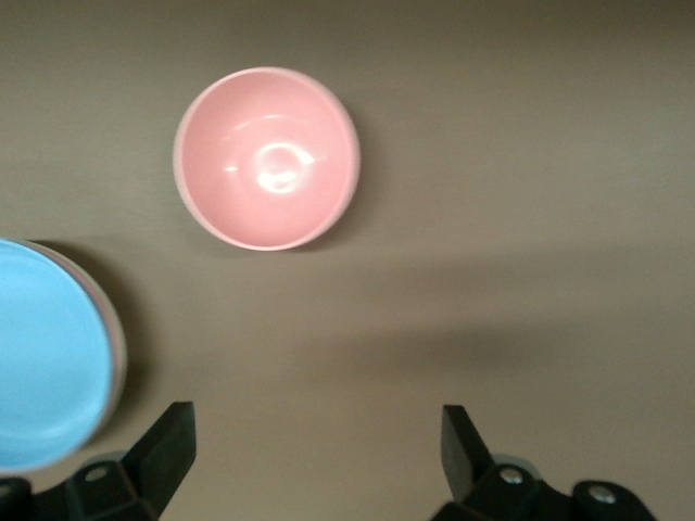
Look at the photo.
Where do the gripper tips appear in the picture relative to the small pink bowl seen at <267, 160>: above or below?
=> below
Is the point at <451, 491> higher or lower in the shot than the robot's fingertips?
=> lower
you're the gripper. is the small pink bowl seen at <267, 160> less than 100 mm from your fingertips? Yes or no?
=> no
